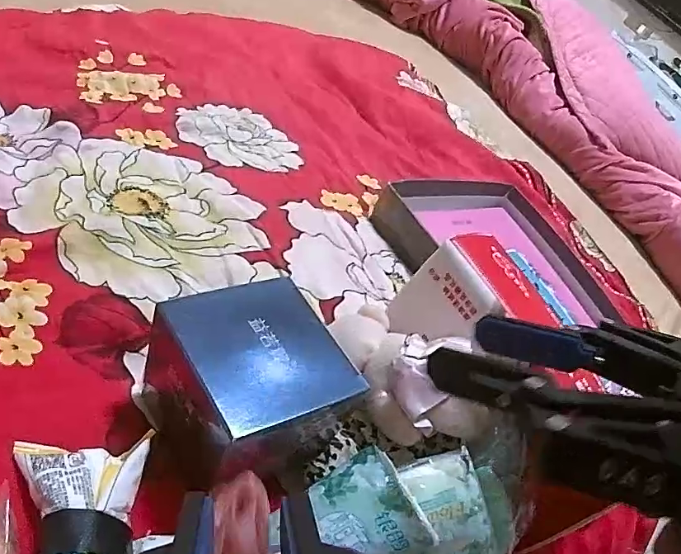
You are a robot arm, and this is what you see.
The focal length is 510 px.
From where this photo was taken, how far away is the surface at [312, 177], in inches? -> approx. 17.4 in
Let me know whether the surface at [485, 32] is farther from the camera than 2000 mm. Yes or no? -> no
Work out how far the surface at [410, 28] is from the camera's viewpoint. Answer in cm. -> approx. 108.8 cm
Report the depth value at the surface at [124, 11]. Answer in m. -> approx. 0.519 m
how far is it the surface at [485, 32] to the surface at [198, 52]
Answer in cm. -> approx. 71.2 cm
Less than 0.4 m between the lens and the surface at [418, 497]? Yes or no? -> yes
